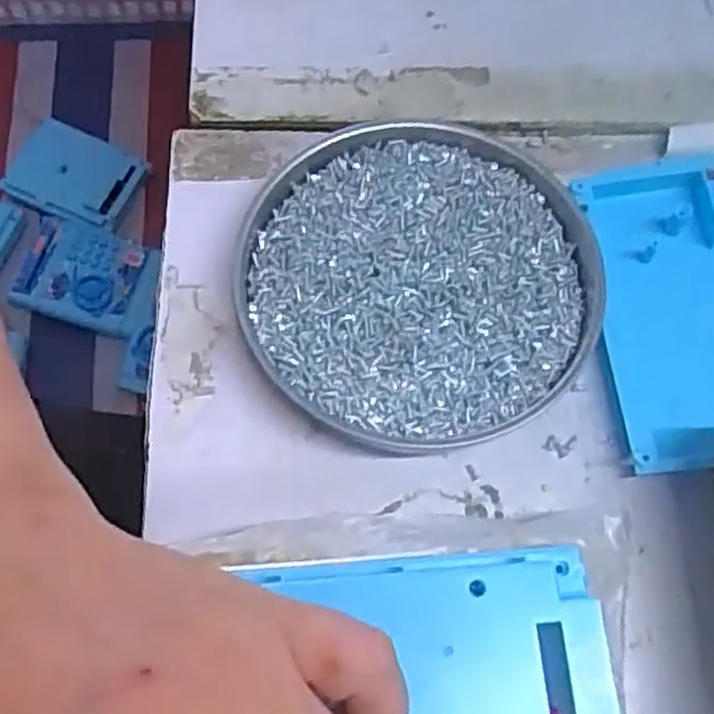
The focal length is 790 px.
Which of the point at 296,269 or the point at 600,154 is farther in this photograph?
the point at 600,154

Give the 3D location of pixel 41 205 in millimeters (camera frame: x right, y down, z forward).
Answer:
(-421, -202, 1054)

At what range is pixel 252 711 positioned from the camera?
160mm

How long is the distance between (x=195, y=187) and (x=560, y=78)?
0.561 feet

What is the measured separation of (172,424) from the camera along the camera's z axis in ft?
0.97

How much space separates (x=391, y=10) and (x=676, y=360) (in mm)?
204

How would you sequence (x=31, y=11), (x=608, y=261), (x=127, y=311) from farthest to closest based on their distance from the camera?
1. (x=31, y=11)
2. (x=127, y=311)
3. (x=608, y=261)

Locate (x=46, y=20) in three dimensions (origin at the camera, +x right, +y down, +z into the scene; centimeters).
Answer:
(-46.0, -49.9, 117.2)

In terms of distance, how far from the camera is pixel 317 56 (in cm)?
35.5

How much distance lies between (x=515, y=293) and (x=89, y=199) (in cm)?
87.3

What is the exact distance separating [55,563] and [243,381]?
0.14 metres

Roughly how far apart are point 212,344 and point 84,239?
800 mm

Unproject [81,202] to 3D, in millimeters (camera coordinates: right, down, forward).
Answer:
(-368, -206, 1054)

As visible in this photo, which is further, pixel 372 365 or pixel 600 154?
pixel 600 154

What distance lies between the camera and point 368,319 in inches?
12.05

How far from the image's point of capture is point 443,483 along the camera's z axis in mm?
290

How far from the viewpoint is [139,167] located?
3.582 feet

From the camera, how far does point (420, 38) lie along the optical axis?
36.3cm

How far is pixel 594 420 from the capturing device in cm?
30.3

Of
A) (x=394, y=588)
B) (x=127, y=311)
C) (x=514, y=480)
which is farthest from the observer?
(x=127, y=311)

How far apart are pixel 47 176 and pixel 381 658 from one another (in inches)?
40.40

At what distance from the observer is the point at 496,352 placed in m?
0.30

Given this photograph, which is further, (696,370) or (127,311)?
(127,311)
